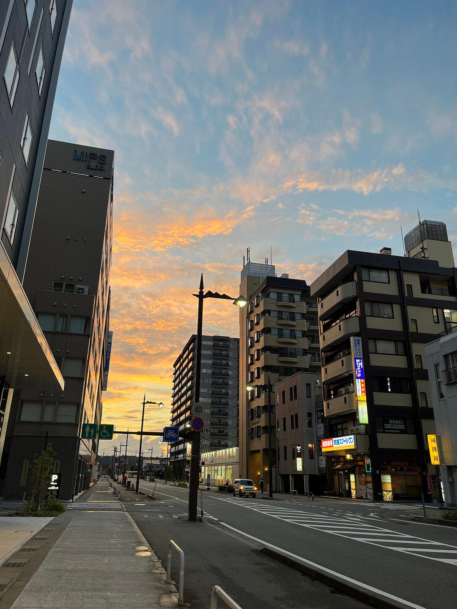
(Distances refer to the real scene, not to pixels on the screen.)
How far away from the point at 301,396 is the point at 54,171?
38526 mm

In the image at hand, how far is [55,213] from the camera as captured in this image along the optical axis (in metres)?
43.8

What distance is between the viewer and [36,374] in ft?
66.2

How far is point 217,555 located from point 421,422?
37199 mm

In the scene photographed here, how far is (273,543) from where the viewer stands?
45.2 feet

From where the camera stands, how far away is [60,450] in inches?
1364

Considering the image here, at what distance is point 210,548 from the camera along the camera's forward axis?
12602 mm

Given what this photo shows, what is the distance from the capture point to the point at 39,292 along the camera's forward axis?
38.2 meters

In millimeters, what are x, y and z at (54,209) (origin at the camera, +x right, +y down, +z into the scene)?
(-17275, -9435, 43969)

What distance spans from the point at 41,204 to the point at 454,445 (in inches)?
1606

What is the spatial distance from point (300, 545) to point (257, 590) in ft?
19.1

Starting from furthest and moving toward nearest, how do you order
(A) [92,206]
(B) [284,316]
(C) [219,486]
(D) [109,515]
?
(B) [284,316]
(C) [219,486]
(A) [92,206]
(D) [109,515]

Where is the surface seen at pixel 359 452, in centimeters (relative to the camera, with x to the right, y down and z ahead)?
(1229, 1385, 4150)

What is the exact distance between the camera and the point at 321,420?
2098 inches

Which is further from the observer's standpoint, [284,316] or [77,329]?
[284,316]

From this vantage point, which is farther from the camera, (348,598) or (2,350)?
(2,350)

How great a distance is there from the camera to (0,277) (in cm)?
1009

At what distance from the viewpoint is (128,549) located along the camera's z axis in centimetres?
1134

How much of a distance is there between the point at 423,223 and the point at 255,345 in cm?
3438

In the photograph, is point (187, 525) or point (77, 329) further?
point (77, 329)

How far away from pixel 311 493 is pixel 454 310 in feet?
82.8

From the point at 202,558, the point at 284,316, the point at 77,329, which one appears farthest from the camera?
the point at 284,316

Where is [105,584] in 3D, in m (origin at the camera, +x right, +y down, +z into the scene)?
(-2.11, 4.80, 7.58)
